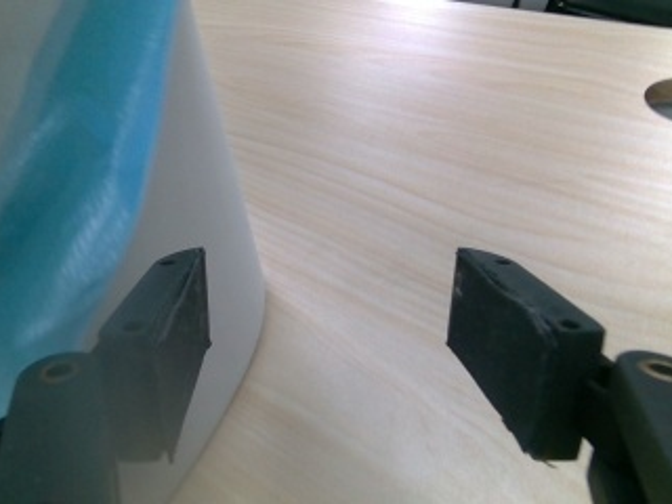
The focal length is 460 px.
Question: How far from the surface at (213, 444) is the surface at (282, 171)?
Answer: 16.9 cm

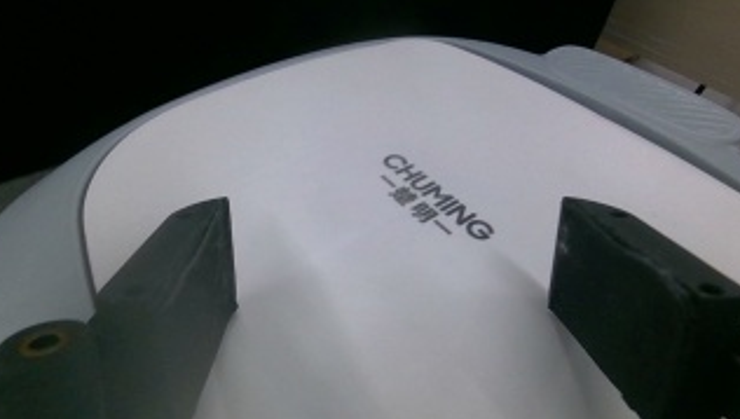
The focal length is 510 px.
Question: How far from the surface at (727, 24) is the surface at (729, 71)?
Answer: 12.6 cm

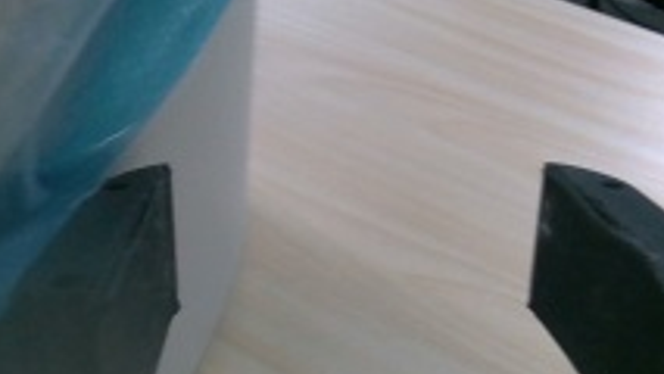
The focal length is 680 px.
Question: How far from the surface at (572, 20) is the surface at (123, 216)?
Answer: 29.0 cm

